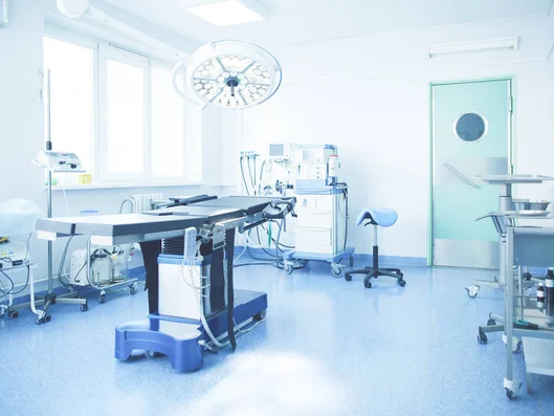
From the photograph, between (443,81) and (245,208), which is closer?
(245,208)

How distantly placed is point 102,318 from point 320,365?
1.78 meters

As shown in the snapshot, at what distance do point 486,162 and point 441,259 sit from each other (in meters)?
1.18

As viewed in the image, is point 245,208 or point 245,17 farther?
point 245,17

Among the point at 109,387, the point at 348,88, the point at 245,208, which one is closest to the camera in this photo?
the point at 109,387

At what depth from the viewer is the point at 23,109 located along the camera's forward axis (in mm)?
3706

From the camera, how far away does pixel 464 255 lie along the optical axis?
519 centimetres

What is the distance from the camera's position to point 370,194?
554 centimetres

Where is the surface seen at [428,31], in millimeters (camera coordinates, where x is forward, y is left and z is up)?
(5149, -1683, 1949)

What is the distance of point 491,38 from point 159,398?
184 inches

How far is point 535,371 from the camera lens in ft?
7.02

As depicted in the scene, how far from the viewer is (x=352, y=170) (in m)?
5.61

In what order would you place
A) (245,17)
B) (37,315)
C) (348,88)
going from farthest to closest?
1. (348,88)
2. (245,17)
3. (37,315)

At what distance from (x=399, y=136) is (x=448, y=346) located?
3066 millimetres

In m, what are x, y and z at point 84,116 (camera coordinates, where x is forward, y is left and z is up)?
(4.55, 1.85, 0.88)

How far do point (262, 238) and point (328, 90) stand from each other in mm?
2023

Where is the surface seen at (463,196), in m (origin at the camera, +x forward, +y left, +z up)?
(5.14, -2.06, 0.13)

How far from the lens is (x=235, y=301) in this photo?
3127 mm

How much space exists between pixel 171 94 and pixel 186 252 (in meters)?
3.95

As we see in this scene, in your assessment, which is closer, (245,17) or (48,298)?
(48,298)

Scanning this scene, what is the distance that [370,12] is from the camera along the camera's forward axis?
4.67 meters

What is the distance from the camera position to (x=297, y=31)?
5.32 metres

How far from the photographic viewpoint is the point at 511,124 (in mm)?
4876
